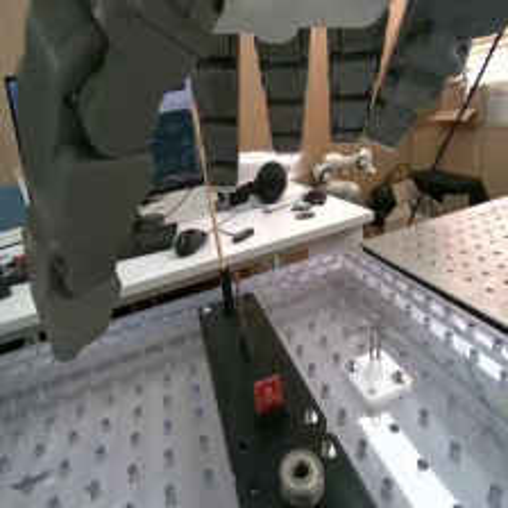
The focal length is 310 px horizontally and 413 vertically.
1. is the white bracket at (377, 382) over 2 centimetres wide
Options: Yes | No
Yes
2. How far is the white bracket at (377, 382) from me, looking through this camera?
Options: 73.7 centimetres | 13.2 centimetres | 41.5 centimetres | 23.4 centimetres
23.4 centimetres
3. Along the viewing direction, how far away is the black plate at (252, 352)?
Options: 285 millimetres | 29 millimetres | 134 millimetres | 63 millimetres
285 millimetres
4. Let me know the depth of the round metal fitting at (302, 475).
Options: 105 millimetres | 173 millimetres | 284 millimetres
173 millimetres
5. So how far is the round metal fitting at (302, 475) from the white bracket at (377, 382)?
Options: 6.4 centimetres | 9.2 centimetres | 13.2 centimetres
9.2 centimetres
